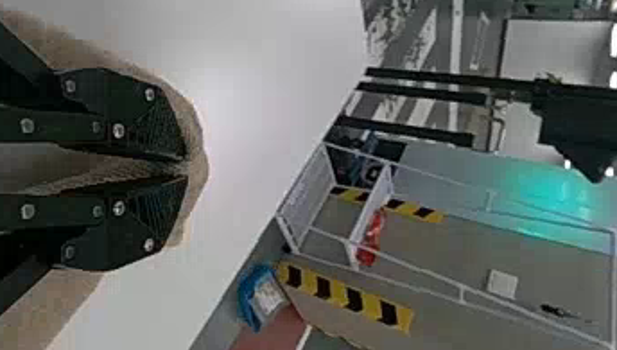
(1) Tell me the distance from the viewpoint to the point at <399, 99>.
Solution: 3.58 m
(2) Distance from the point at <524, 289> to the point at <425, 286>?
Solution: 0.47 m
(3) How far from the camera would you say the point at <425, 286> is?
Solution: 2.00 m
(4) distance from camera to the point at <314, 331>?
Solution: 3.08 m
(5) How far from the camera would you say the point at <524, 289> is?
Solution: 1.87 m
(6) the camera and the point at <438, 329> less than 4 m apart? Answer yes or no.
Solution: yes
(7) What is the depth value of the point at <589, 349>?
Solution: 1.65 m
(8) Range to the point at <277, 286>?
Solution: 2.10 m
